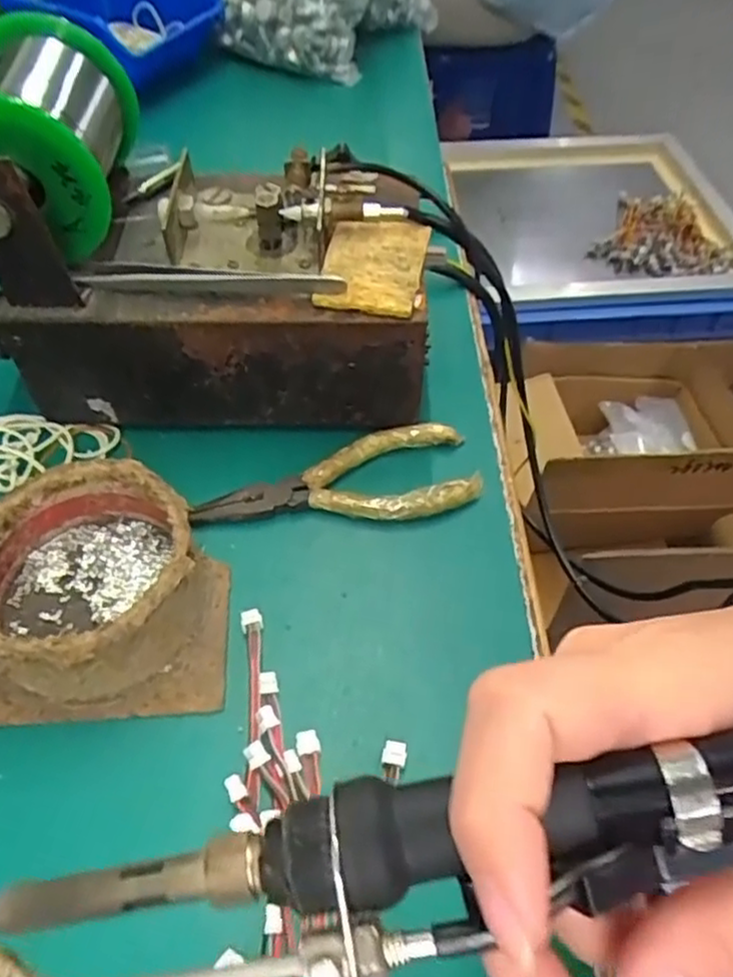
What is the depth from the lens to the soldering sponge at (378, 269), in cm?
30.4
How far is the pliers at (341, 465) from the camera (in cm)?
32.3
